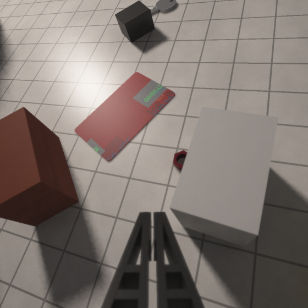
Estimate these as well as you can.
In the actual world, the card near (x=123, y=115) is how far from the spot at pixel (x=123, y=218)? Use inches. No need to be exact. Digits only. 4
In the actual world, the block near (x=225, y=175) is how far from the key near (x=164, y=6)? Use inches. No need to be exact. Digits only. 9
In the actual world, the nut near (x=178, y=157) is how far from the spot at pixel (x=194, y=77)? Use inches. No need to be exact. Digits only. 3
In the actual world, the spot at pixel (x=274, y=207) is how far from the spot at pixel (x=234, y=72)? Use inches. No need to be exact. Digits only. 5
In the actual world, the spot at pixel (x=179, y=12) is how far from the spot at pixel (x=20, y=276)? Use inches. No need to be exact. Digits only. 12
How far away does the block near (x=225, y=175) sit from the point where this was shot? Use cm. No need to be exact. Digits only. 11
